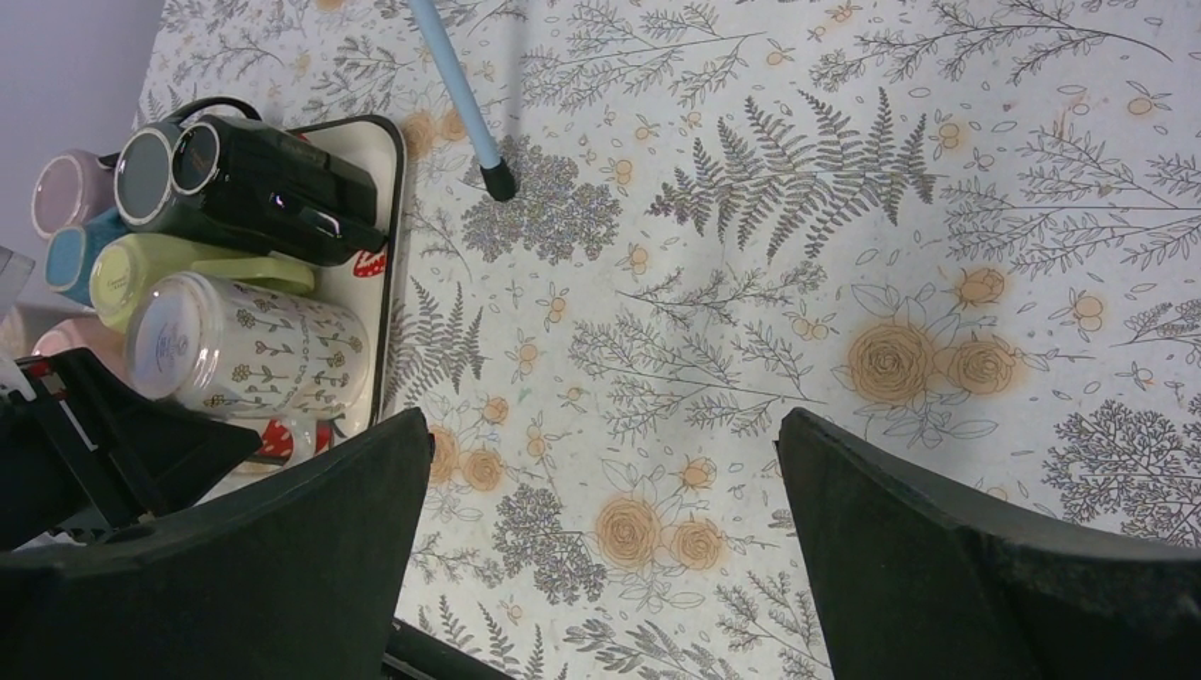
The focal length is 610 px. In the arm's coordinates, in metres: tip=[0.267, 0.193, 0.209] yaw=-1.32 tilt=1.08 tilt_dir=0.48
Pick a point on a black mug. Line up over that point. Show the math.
Black mug: pixel (281, 197)
Spot straight below the gripper: (760, 434)
Error right in the picture: about -0.279 m
Error up in the picture: about 0.153 m
Picture right, in the arm's axes = (cos(yaw), sin(yaw)) = (cos(-1.32), sin(-1.32)) = (0.248, -0.969)
Picture up, in the arm's axes = (-sin(yaw), cos(yaw)) = (0.969, 0.248)
Move = error right * picture right + error up * picture up = -0.279 * (0.248, -0.969) + 0.153 * (0.969, 0.248) = (0.079, 0.308) m
New position = tip + move = (0.267, 0.193) + (0.079, 0.308) = (0.346, 0.501) m
Distance to move = sqrt(0.079^2 + 0.308^2) = 0.318 m
Lined up to begin with (within 0.02 m)? 0.318 >= 0.02, so no
